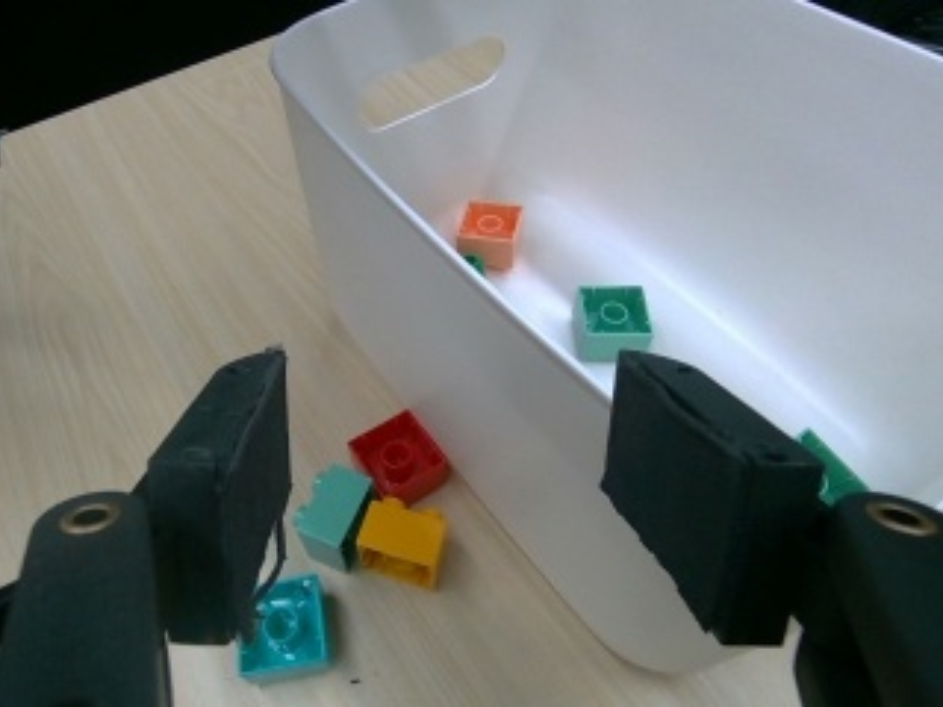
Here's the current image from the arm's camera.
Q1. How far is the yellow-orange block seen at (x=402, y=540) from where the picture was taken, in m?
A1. Approximately 0.243 meters.

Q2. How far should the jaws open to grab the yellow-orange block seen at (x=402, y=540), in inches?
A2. Approximately 1.2 inches.

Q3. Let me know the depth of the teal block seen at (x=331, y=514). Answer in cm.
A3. Approximately 25.0 centimeters.

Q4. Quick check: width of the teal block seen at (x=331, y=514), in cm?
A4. Approximately 2.4 centimeters.

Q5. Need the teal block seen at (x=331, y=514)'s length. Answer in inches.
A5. Approximately 1.5 inches.

